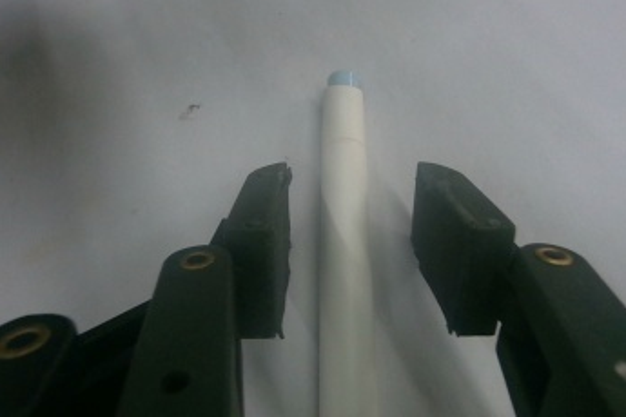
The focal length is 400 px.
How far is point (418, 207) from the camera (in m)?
0.093
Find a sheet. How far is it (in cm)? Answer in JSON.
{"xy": [530, 91], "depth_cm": 13.7}
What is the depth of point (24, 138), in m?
0.123
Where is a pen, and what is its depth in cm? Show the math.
Location: (343, 218)
Endpoints: (320, 244), (367, 244)
Apparent size = 367 - 320 = 47 px
Actual size: about 1.2 cm
Distance = focal length * actual size / apparent size = 400 * 1.2 / 47 = 10.2 cm
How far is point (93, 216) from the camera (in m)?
0.111
